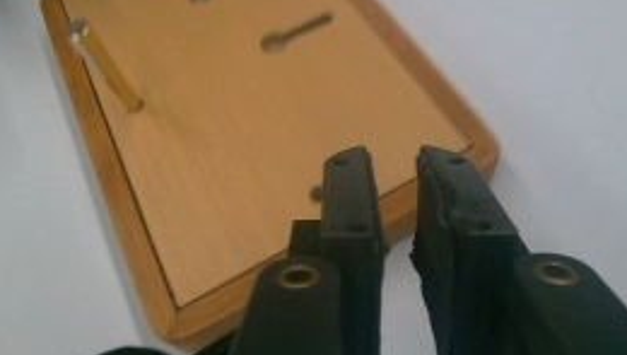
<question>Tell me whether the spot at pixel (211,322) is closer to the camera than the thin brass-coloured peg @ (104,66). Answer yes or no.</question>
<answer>yes</answer>
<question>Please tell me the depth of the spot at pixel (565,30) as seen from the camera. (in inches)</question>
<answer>Its depth is about 8.1 in.</answer>
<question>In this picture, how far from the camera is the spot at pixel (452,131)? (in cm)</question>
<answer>The depth is 17.1 cm.</answer>
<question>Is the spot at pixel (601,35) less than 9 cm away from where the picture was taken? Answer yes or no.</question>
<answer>no</answer>
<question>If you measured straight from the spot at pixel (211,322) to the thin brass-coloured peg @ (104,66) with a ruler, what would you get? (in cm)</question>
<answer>approx 9.6 cm</answer>
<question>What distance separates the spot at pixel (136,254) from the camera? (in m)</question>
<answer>It's about 0.169 m away.</answer>
